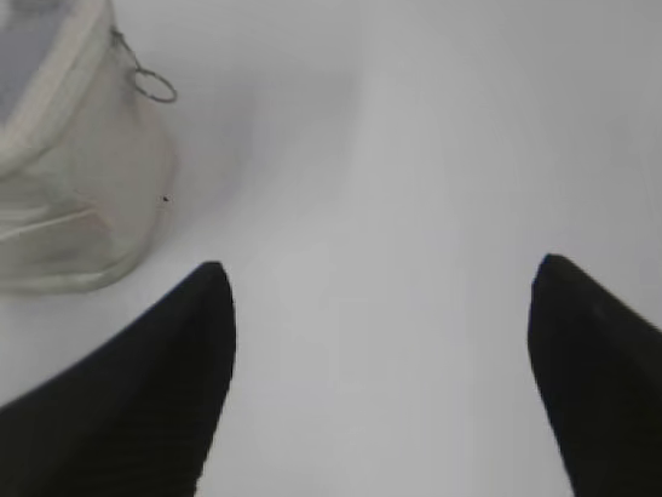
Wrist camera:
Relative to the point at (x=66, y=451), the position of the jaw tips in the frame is higher.
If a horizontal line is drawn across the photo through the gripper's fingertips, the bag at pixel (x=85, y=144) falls above it.
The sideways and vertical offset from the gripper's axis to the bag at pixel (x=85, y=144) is 14.7cm to the left and 3.4cm down.
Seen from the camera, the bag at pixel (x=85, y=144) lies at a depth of 30.1cm.
